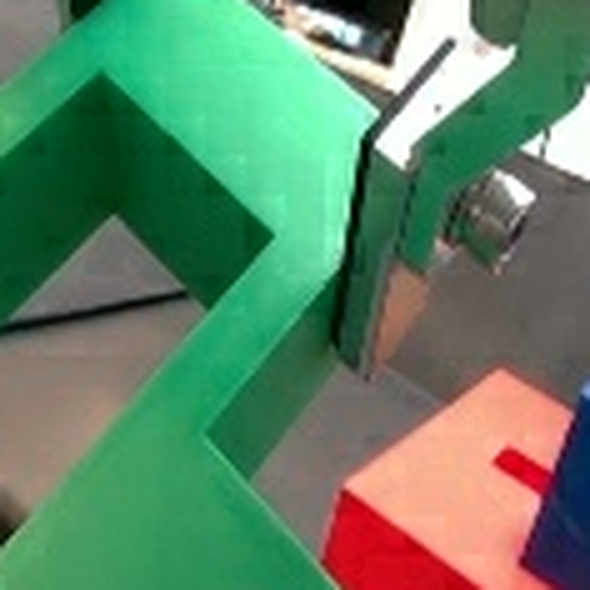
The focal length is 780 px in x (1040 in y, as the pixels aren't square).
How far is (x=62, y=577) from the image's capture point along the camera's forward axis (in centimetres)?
9.4

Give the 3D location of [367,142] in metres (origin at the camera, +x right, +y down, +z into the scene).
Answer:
(0.009, -0.015, 0.108)

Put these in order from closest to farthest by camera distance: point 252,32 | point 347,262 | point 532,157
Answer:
point 347,262, point 252,32, point 532,157

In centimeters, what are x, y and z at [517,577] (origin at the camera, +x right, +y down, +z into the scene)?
(8.3, 8.0, 30.2)

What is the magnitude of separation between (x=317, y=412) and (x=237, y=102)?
15.07 inches

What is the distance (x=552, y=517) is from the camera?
305 mm

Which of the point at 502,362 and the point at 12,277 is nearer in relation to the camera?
the point at 12,277

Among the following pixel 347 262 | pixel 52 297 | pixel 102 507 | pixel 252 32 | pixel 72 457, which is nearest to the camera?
pixel 102 507

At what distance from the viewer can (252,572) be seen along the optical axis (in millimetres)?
97

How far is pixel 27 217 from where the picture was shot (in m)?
0.13

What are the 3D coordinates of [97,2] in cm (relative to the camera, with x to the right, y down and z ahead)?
(-3.7, -4.1, 14.5)

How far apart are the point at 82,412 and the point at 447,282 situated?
30.8 centimetres

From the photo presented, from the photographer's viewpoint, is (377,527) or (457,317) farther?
(457,317)

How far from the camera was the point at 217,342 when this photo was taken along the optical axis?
0.11 m

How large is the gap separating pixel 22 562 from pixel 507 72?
0.07m

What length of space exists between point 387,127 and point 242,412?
1.41 inches

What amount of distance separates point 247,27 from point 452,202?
0.05 m

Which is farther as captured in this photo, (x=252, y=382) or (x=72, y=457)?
(x=72, y=457)

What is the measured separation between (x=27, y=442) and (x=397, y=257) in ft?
0.93

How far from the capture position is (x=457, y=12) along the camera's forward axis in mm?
701

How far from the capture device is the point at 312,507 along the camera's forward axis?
410mm

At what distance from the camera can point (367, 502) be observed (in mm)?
305

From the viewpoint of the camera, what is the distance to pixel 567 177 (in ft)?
1.88
